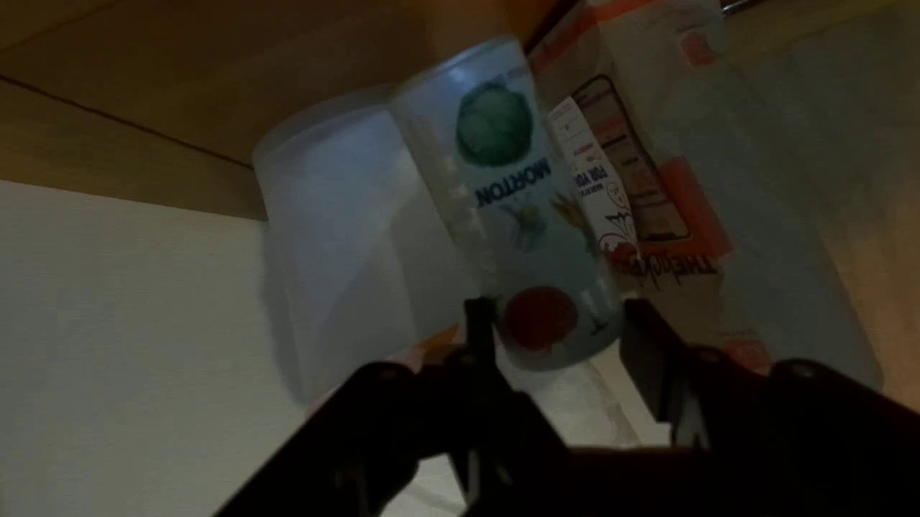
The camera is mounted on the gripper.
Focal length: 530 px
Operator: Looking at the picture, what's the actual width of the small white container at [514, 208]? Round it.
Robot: Just about 4 cm.
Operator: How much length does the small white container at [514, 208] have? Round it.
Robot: I'd put the small white container at [514, 208] at 9 cm.
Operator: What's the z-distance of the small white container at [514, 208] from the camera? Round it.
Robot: It's about 15 cm away.
